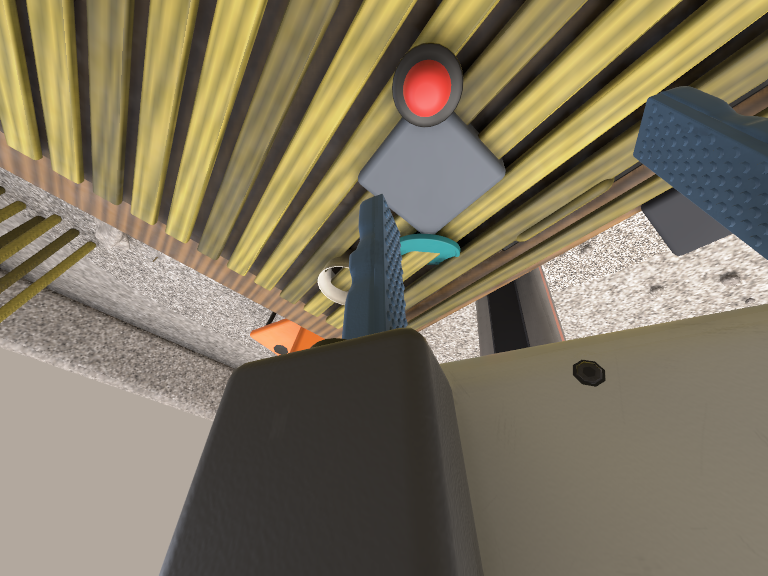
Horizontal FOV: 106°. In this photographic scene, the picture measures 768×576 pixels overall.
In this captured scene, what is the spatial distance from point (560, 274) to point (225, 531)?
171.2 centimetres

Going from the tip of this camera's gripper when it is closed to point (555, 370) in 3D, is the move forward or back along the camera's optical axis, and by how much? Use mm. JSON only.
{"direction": "back", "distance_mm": 85}

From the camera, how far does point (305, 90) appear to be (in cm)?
35.5

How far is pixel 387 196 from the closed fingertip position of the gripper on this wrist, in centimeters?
27.8

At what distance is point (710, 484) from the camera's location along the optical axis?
34 millimetres

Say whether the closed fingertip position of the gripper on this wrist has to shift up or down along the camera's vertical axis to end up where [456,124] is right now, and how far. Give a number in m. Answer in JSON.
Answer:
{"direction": "up", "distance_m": 0.147}

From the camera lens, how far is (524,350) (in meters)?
0.053

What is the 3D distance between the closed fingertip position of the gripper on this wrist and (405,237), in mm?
312

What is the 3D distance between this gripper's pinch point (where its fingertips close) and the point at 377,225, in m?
0.025

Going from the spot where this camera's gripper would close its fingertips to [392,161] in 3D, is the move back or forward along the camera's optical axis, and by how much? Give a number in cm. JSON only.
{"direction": "forward", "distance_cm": 22.8}

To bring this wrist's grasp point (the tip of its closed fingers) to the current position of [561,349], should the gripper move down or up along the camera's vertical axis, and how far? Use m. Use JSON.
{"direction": "down", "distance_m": 0.045}

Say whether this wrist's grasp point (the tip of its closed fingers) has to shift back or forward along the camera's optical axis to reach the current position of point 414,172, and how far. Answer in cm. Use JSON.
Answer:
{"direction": "forward", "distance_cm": 23.3}

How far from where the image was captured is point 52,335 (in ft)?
7.246

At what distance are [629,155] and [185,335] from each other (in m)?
3.115

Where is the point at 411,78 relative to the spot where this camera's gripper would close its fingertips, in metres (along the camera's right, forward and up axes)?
(0.022, 0.141, 0.163)

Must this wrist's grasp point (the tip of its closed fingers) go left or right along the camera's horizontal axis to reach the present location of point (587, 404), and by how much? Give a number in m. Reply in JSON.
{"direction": "right", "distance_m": 0.026}

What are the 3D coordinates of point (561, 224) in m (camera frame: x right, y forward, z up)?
(0.270, 0.439, 0.097)

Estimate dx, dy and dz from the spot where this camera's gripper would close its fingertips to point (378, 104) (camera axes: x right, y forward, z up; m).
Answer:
(-0.010, 0.200, 0.176)

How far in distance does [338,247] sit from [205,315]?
2.258 metres

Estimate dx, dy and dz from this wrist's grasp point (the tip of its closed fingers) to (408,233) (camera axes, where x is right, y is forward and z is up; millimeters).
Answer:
(34, 322, 51)
